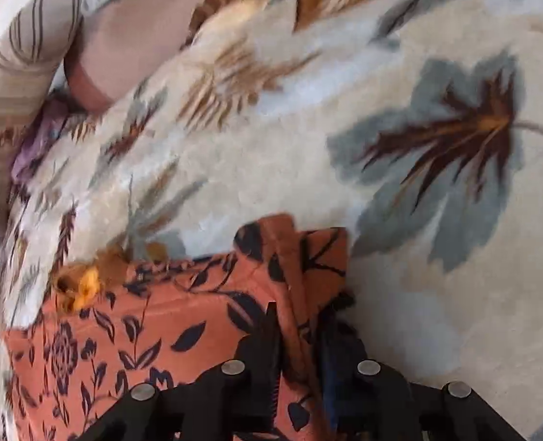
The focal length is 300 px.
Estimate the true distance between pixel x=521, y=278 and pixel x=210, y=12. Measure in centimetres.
~46.0 cm
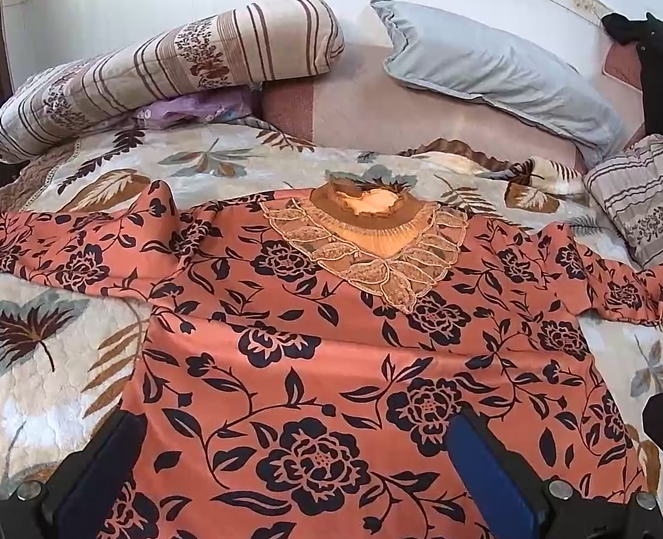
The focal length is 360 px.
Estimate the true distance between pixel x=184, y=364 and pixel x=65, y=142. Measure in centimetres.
~63.1 cm
